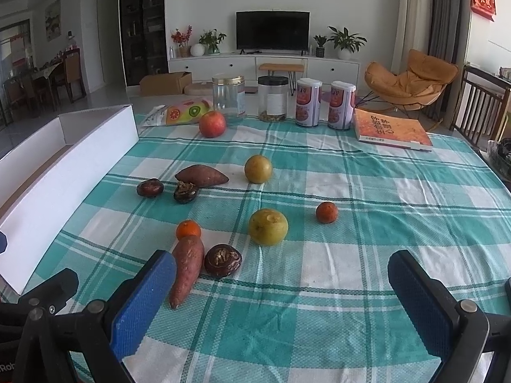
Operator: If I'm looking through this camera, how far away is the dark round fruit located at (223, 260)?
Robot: Its depth is about 27.7 centimeters.
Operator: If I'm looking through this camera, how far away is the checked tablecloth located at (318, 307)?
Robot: Its depth is about 25.2 centimeters.
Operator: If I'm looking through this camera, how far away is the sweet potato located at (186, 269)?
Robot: Its depth is about 25.2 centimeters.
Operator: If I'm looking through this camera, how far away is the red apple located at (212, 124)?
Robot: Its depth is about 56.6 centimeters.
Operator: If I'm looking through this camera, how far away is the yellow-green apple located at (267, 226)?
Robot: Its depth is about 30.3 centimeters.
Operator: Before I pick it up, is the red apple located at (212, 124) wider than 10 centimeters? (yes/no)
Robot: no
